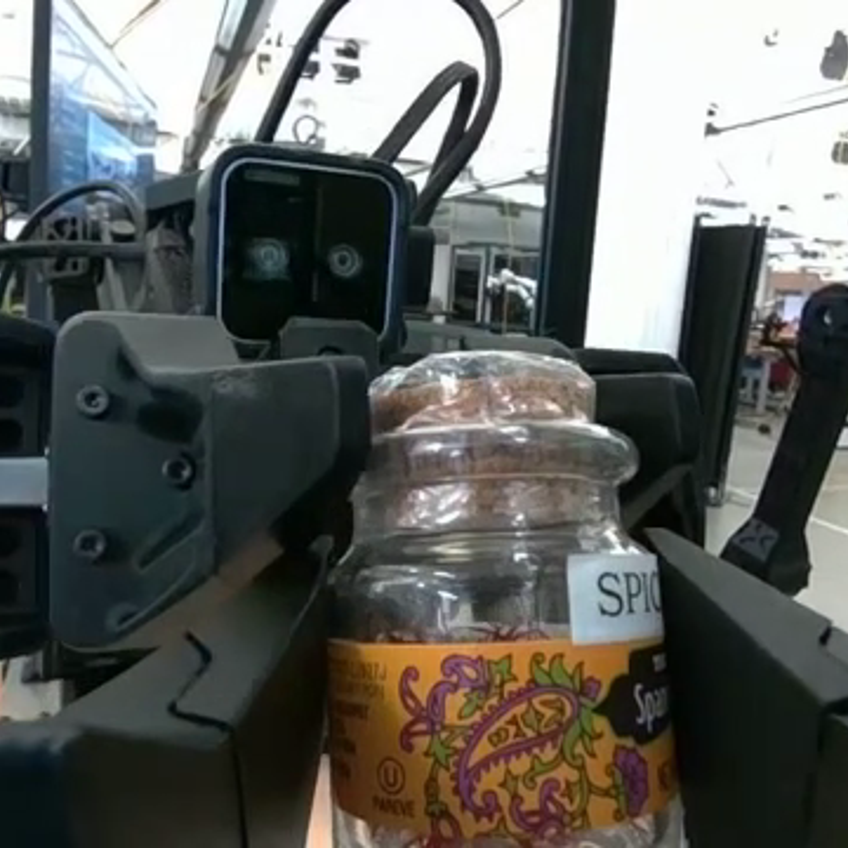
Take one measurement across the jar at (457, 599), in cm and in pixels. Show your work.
Actual span ≈ 3.7 cm
Edge pixels: (335, 599), (658, 599)
Span in pixels = 658 − 335 = 323 px
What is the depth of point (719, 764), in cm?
7.5
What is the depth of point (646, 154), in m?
3.903
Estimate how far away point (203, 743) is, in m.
0.056
